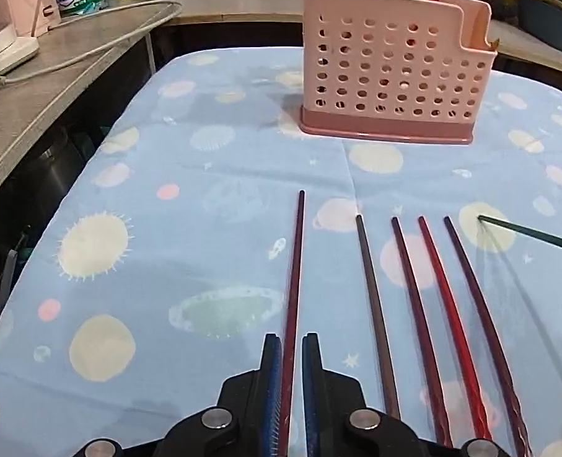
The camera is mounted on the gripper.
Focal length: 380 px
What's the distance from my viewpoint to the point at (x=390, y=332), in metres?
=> I'd estimate 0.22 metres.
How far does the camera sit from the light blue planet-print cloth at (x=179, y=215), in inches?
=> Roughly 12 inches from the viewpoint.
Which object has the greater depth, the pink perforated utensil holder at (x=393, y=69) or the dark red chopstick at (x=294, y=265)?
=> The pink perforated utensil holder, I'd say.
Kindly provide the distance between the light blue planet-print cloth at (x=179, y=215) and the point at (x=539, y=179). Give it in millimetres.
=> Roughly 348 millimetres.
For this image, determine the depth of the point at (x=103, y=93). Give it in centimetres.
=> The point at (x=103, y=93) sits about 59 centimetres away.
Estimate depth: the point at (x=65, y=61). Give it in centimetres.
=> Close to 40 centimetres.
